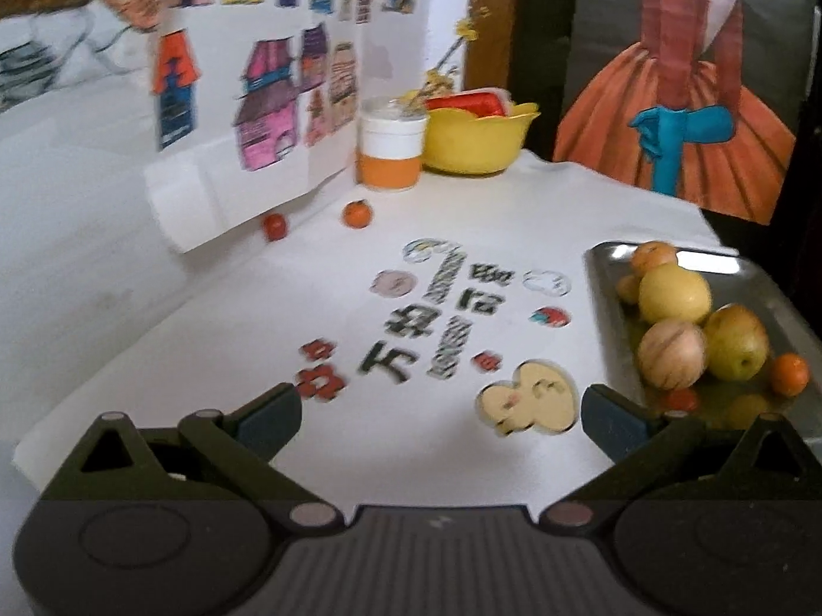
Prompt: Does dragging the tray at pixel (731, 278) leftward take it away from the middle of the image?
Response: No

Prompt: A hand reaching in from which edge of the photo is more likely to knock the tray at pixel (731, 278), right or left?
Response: Right

